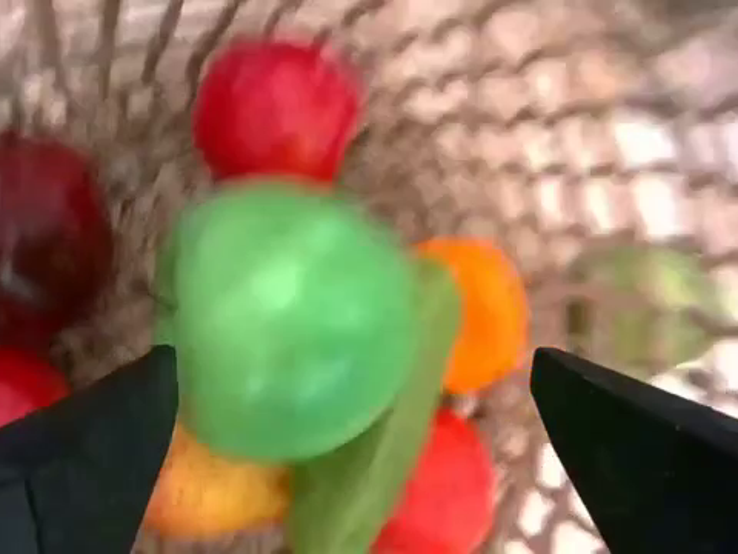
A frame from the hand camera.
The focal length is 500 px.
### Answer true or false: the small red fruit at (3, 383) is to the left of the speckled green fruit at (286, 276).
true

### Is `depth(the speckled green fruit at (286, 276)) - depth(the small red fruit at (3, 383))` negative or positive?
negative

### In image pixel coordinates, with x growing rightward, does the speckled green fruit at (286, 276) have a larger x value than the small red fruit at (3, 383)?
yes

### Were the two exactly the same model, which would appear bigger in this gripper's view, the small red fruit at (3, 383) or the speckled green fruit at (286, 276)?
the speckled green fruit

